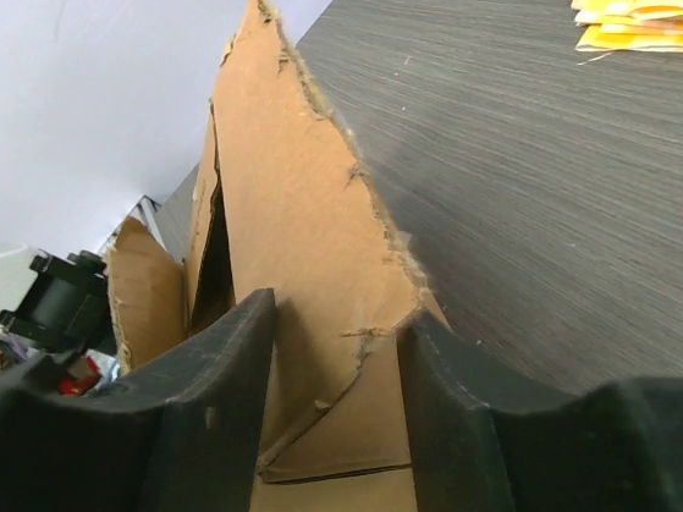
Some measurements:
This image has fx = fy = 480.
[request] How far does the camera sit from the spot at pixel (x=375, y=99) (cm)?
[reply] The camera sees the spot at pixel (x=375, y=99) at a depth of 46.8 cm.
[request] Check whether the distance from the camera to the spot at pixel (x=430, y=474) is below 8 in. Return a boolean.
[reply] True
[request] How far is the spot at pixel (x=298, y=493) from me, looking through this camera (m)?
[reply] Measured from the camera, the spot at pixel (x=298, y=493) is 0.126 m away.
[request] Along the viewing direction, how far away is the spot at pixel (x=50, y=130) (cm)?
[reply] The spot at pixel (x=50, y=130) has a depth from the camera of 62.8 cm.
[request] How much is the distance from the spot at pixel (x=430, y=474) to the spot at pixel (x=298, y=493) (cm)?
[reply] The distance from the spot at pixel (x=430, y=474) to the spot at pixel (x=298, y=493) is 5.7 cm.
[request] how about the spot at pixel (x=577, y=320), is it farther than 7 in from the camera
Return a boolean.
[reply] True
